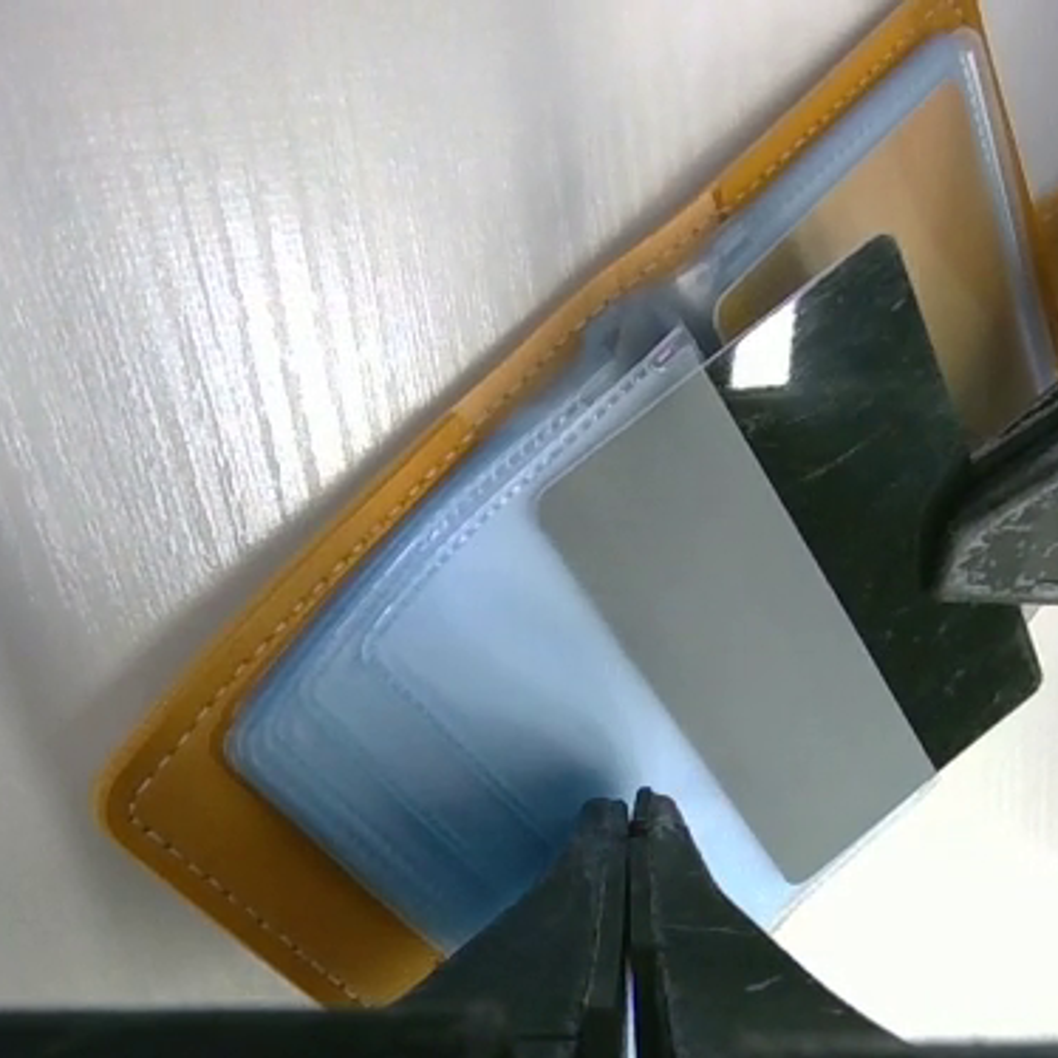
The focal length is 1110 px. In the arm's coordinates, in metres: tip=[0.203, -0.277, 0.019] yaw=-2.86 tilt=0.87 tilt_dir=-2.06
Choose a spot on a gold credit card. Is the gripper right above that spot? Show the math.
Gold credit card: pixel (920, 190)
Going straight down, the gripper lands at: (590, 803)
Error right in the picture ≈ 0.049 m
Error up in the picture ≈ 0.082 m
Picture right, in the arm's axes = (cos(yaw), sin(yaw)) = (cos(-2.86), sin(-2.86)) = (-0.961, -0.278)
Picture up, in the arm's axes = (-sin(yaw), cos(yaw)) = (0.278, -0.961)
Move = error right × picture right + error up × picture up = 0.049 × (-0.961, -0.278) + 0.082 × (0.278, -0.961) = (-0.024, -0.092) m
New position = tip + move = (0.203, -0.277) + (-0.024, -0.092) = (0.179, -0.369) m
Length of the move = √((-0.024)² + (-0.092)²) = 0.095 m
Lined up (within 0.02 m)? 0.095 ≥ 0.02, so no
